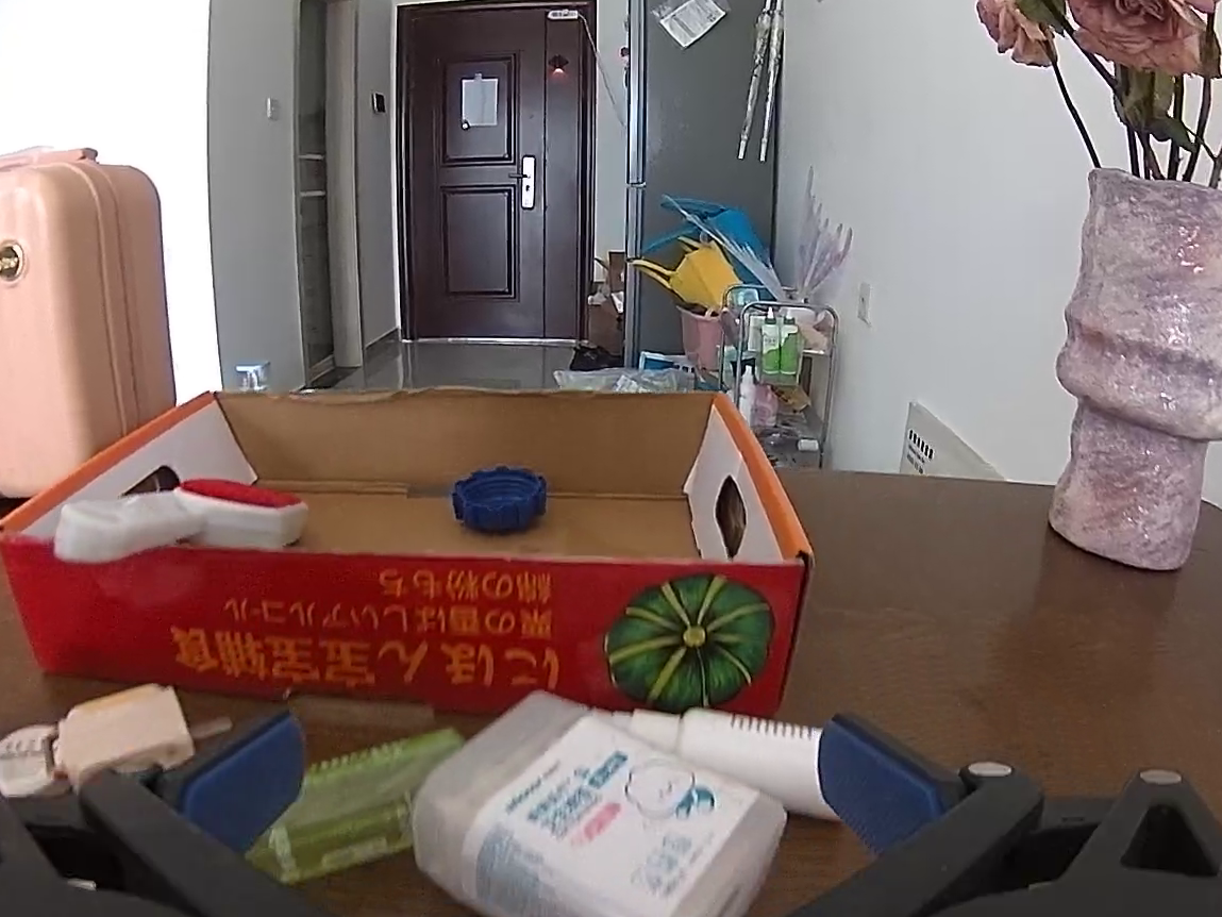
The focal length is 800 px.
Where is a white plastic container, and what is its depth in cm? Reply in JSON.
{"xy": [564, 827], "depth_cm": 18.7}
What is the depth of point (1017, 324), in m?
0.969
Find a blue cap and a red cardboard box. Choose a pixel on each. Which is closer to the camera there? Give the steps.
Blue cap: at (494, 500), depth ≈ 44.6 cm
Red cardboard box: at (658, 578), depth ≈ 26.3 cm
Compare the depths: 26.3 < 44.6
Closer to the camera: red cardboard box
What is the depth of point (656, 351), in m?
2.968
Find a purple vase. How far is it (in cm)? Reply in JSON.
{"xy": [1155, 356], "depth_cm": 35.6}
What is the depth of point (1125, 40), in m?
0.220
